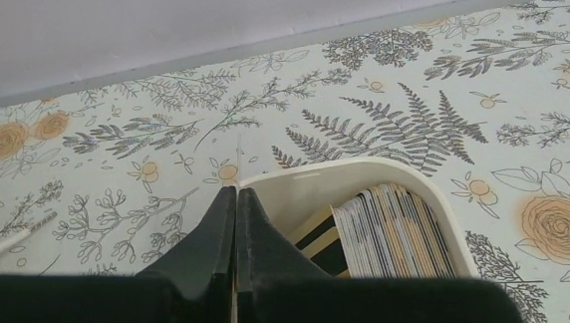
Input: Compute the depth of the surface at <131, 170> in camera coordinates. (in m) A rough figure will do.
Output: 0.30 m.
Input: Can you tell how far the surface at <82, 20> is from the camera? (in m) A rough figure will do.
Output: I'd say 0.32 m.
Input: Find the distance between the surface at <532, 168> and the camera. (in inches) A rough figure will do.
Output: It's 11 in away.
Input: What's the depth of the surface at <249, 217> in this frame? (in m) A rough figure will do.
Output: 0.11 m.
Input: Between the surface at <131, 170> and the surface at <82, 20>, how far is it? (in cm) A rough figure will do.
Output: Somewhere around 13 cm.
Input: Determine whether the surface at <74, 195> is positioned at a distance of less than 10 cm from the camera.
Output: no
